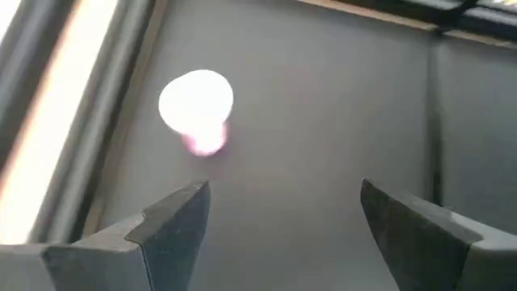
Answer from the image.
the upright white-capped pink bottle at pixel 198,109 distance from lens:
11 cm
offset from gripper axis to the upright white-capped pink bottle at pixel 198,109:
4 cm to the left, then 3 cm up
